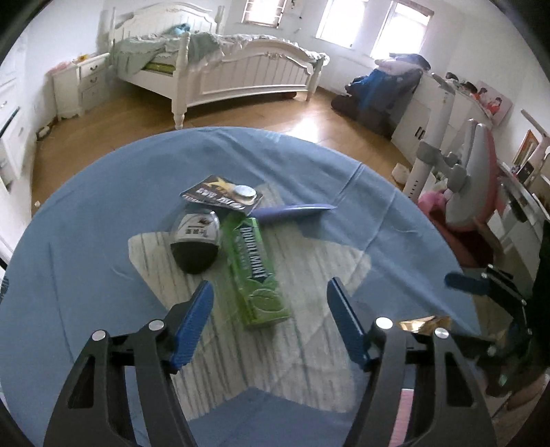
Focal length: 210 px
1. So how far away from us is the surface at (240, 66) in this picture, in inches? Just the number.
50
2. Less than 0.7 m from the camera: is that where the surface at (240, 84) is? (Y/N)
N
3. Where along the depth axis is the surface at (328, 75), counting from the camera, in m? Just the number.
2.73
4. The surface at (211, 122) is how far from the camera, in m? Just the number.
1.43
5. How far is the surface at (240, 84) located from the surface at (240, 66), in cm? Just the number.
17
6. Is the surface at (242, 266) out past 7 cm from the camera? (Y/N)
Y
